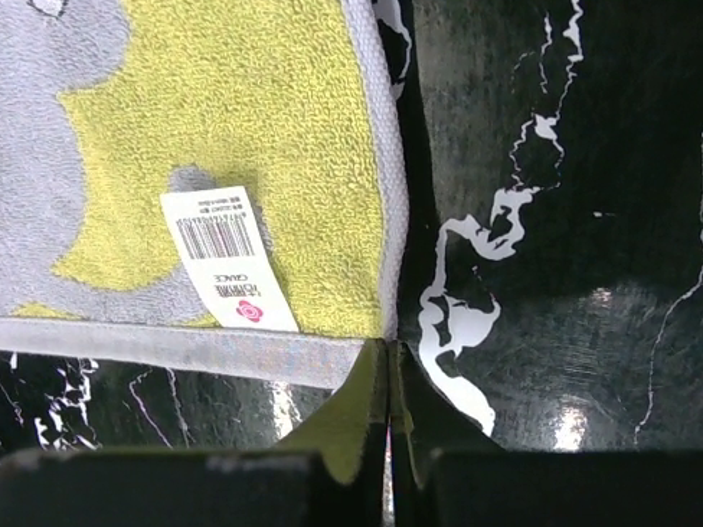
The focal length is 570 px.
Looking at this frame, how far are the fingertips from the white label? 7 cm.
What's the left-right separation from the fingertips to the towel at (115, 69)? 8 cm to the left.
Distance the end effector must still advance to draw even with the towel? 6 cm.
